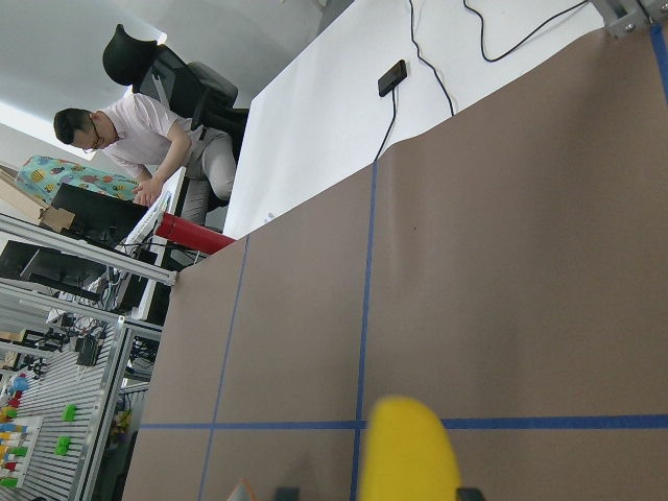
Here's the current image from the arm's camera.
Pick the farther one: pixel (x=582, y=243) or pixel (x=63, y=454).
Between pixel (x=582, y=243) and pixel (x=63, y=454), the more distant from the lens is pixel (x=63, y=454).
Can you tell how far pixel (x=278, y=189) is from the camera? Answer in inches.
Pixel (x=278, y=189) has a depth from the camera of 50.0 inches.
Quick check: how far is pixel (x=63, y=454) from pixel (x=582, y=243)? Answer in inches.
Pixel (x=63, y=454) and pixel (x=582, y=243) sit about 76.6 inches from each other.
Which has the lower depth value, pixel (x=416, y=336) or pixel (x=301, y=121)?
Of pixel (x=416, y=336) and pixel (x=301, y=121), the one in front from the camera's view is pixel (x=416, y=336).
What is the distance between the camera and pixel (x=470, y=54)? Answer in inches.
Seen from the camera, pixel (x=470, y=54) lies at a depth of 33.4 inches.
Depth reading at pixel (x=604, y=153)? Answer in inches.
The z-distance from the camera to pixel (x=604, y=153) is 18.4 inches.
